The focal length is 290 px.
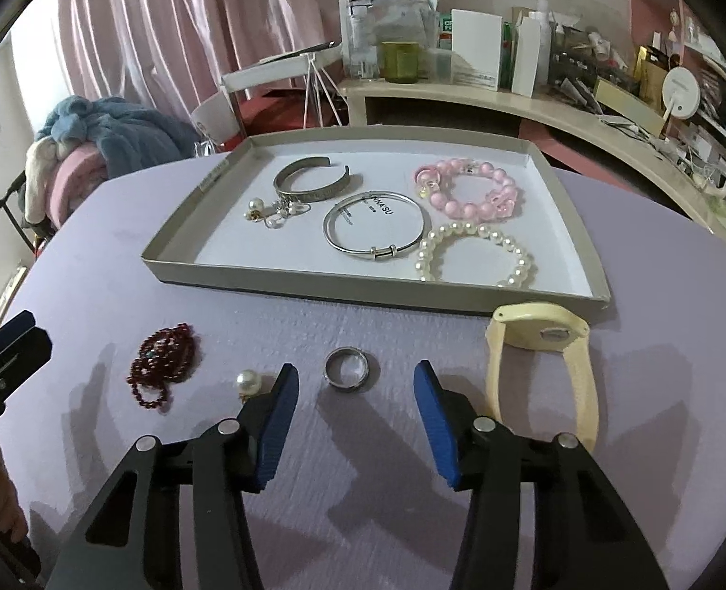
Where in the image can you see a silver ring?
(347, 369)

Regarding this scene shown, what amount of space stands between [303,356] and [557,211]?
0.204 metres

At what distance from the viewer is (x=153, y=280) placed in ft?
0.622

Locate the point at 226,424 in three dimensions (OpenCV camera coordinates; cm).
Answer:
(-4.2, 3.9, 7.6)

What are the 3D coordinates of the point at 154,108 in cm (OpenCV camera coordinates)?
(-86.2, -78.1, 80.0)

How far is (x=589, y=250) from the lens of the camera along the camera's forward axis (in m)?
0.138

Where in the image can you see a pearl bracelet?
[474, 255]

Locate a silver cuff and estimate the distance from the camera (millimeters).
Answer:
(310, 181), 240 millimeters

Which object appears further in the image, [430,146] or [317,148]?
[317,148]

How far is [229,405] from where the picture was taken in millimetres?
129

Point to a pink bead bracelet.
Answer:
(469, 189)

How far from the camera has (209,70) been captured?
67.2 centimetres

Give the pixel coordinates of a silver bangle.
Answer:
[374, 222]

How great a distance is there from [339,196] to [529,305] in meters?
0.165

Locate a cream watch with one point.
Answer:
(543, 362)

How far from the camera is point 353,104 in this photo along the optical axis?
0.490 m

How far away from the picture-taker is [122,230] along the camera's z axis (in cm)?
25.0

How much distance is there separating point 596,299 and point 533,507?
10.3cm

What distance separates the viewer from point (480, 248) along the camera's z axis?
0.571 feet

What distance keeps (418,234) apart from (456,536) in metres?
0.170

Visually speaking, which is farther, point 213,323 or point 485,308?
point 213,323

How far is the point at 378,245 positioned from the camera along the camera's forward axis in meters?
0.183
